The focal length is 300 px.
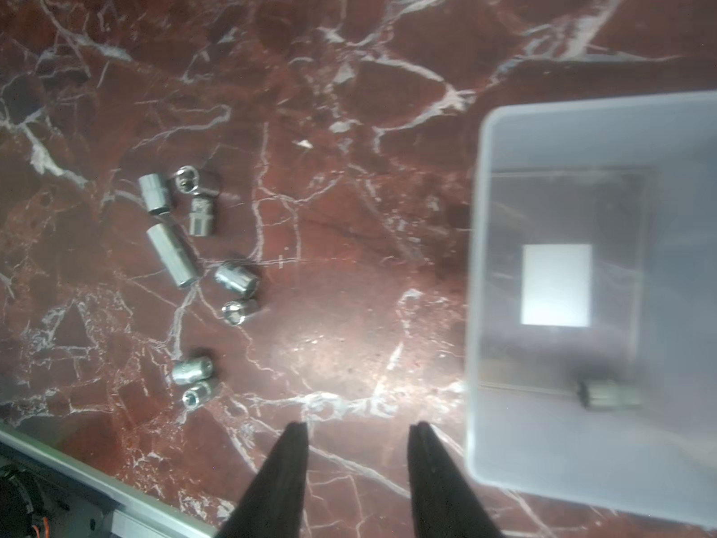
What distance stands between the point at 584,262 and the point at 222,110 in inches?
10.18

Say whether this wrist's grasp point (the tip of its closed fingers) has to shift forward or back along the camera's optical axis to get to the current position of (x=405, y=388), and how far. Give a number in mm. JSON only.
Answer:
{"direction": "forward", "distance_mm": 112}

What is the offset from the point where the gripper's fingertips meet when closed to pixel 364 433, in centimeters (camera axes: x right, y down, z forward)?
(0.5, 6.0, 12.2)

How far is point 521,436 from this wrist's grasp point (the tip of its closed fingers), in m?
0.104

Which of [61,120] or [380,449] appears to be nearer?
[380,449]

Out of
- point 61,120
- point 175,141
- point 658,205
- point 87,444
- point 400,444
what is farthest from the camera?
point 87,444

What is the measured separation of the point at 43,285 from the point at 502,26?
41.6cm

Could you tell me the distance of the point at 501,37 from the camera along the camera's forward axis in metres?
0.179

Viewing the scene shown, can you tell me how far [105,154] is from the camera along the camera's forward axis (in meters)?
0.248

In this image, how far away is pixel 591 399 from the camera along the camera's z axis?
0.550 feet

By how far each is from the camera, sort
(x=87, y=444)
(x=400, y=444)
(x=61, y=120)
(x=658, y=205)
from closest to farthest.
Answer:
(x=658, y=205) < (x=400, y=444) < (x=61, y=120) < (x=87, y=444)

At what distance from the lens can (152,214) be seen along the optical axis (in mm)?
243

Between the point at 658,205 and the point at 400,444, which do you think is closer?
the point at 658,205

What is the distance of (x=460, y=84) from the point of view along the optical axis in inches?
7.31

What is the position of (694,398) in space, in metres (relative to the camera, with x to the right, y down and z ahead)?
(0.189, 0.068, 0.173)

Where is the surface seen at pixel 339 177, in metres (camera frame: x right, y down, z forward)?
(-0.013, -0.058, 0.207)

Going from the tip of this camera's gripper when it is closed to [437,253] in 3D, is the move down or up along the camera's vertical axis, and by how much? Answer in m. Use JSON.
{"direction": "up", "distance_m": 0.059}

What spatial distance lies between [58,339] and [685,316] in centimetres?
47.2

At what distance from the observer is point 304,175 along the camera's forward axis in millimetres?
212

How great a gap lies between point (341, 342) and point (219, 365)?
0.104 metres

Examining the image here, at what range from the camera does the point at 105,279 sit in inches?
10.18

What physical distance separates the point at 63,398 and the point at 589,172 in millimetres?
452

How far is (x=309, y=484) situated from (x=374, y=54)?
288 mm

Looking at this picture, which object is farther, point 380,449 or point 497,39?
point 380,449

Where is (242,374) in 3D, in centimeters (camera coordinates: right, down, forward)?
(-9.1, 7.7, 23.6)

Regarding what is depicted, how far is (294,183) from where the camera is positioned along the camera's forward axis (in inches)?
8.43

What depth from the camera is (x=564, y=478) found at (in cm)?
13.0
